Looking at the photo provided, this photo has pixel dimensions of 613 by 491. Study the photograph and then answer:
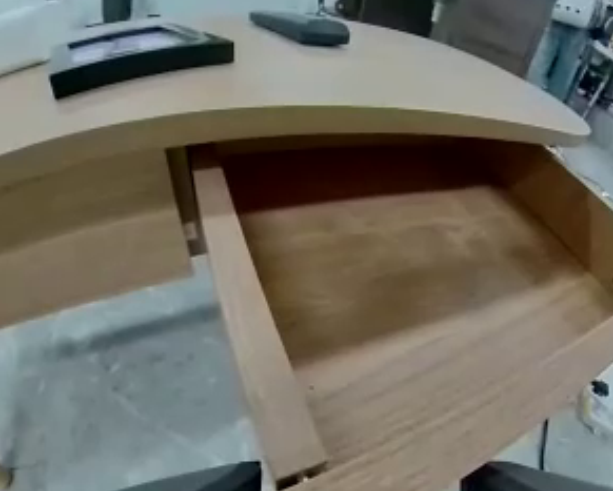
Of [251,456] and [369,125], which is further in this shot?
[251,456]

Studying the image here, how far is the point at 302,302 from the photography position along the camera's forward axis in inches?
5.92

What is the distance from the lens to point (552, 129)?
0.709 feet

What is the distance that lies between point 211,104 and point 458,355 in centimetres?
16.3

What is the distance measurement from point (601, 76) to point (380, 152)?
3.45 metres

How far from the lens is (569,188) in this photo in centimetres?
19.3

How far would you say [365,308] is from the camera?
14.8 centimetres

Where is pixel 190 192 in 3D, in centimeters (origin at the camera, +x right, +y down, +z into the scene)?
(-7.4, -3.5, 20.5)

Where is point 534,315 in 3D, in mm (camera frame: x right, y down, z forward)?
(128, 36, 148)

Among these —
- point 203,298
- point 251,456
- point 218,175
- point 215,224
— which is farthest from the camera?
point 203,298

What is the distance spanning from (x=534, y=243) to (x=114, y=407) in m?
0.59

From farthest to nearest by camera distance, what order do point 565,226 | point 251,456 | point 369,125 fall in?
point 251,456, point 565,226, point 369,125

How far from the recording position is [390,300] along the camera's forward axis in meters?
0.15

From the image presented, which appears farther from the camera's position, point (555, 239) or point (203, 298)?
point (203, 298)

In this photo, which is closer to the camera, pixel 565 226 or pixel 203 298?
pixel 565 226

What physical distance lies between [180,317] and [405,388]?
533 millimetres

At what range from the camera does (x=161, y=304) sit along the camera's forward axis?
591 millimetres

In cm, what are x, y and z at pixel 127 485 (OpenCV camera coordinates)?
(-27.4, 32.7, 35.5)

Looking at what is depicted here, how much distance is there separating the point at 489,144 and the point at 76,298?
1.208 feet

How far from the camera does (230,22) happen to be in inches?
15.34

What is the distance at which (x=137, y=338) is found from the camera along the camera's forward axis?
534mm

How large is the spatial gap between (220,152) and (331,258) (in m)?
0.12

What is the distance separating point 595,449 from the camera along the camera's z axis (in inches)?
14.92
